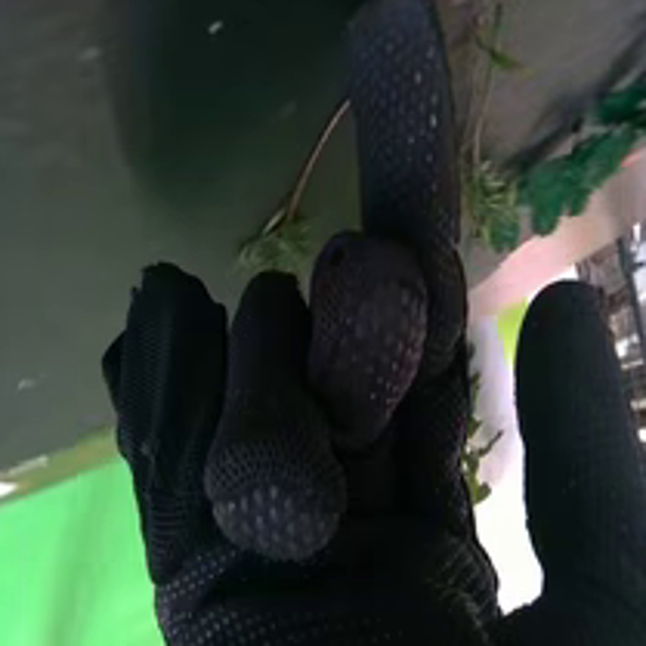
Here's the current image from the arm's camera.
- Which is more close to camera, the spot at pixel column 514, row 1 or the spot at pixel column 523, row 69?
= spot at pixel column 514, row 1
- What's the depth to the spot at pixel column 193, row 72 (inches)? Leave out the unit.
= 3.3
- which one is more distant the spot at pixel column 319, row 1 or the spot at pixel column 91, row 449
= spot at pixel column 91, row 449
